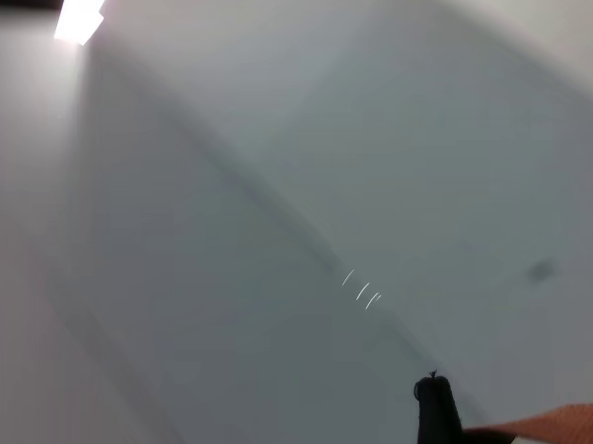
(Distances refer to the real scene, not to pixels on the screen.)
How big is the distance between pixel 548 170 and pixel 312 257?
0.240 metres

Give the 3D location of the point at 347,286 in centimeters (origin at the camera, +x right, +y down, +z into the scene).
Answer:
(5.3, 6.7, 62.0)

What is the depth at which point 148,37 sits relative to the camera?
2.234 feet

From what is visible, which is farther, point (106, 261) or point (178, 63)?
point (178, 63)

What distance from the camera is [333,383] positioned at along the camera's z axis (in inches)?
21.62

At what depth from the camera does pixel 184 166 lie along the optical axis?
627mm

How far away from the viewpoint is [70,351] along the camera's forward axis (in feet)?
1.536

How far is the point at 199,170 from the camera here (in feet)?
2.072

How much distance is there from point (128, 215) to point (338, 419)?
26.7cm

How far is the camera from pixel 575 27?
0.543 m

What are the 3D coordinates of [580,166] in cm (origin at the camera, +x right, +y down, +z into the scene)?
(25.7, -5.1, 55.1)

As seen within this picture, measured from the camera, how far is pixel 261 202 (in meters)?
0.638

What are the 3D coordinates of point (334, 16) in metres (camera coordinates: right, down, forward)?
(0.039, -0.209, 0.612)

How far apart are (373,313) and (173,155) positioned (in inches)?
10.41

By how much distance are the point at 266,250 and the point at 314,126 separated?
140 mm

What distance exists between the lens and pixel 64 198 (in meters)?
0.547

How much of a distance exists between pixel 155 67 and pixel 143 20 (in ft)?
0.178

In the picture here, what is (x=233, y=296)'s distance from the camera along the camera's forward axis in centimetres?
55.9

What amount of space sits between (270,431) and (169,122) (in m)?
0.343

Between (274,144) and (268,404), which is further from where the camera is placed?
(274,144)
